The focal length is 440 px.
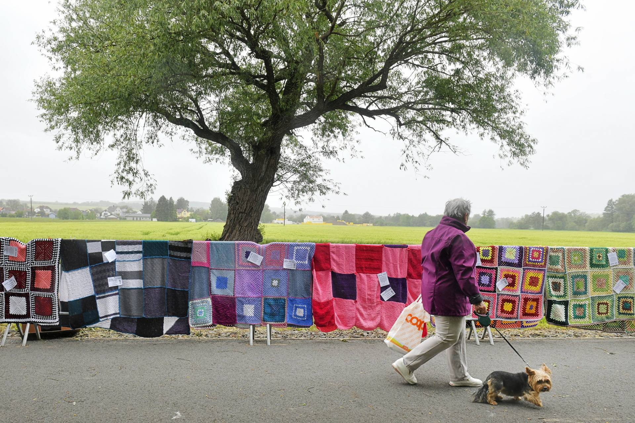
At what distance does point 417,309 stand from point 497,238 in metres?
12.2

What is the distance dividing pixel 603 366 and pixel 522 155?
9.81m

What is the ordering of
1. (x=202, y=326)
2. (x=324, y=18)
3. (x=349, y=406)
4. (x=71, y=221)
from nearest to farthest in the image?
(x=349, y=406) < (x=202, y=326) < (x=324, y=18) < (x=71, y=221)

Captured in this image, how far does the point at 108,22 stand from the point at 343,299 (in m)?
10.2

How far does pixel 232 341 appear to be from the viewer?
20.9 feet

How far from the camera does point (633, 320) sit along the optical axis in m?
7.17

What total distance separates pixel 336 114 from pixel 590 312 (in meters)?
11.6

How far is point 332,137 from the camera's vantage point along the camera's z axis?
17438 mm

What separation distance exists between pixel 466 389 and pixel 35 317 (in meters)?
5.88

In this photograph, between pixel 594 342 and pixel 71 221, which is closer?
pixel 594 342

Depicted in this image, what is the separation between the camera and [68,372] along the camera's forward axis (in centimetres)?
489

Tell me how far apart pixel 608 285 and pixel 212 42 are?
408 inches

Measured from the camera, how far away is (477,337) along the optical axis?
251 inches

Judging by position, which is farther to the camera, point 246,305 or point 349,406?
point 246,305

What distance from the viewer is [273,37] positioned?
34.3 ft

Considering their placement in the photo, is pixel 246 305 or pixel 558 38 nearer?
pixel 246 305

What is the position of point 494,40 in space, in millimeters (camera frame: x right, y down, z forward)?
(4615, -4443, 11344)

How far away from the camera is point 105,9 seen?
12.0m

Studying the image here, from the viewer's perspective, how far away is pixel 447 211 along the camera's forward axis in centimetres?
454

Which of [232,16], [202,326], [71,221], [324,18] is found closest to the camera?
[202,326]

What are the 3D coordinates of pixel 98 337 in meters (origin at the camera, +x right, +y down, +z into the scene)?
(-3.31, 1.90, 6.57)

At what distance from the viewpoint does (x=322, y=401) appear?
13.6 feet

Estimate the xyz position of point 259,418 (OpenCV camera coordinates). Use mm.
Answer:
(-501, 1780, 3740)
